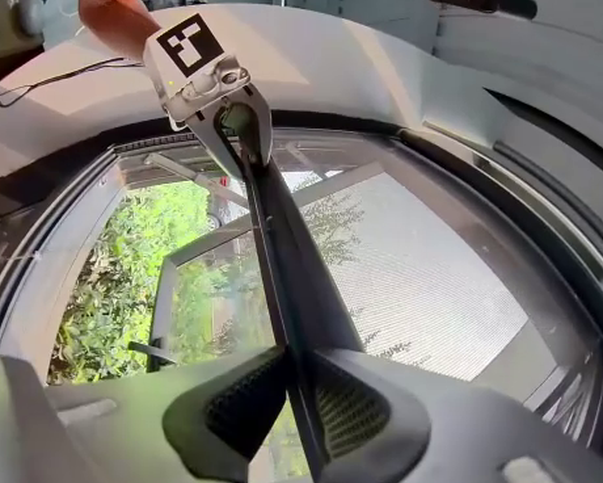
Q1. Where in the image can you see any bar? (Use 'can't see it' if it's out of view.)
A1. (x=273, y=242)

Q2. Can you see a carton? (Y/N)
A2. N

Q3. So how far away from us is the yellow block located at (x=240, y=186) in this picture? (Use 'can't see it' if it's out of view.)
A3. can't see it

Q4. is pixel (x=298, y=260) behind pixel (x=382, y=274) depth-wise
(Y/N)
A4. N

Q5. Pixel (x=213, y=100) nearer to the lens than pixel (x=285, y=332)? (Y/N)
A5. N

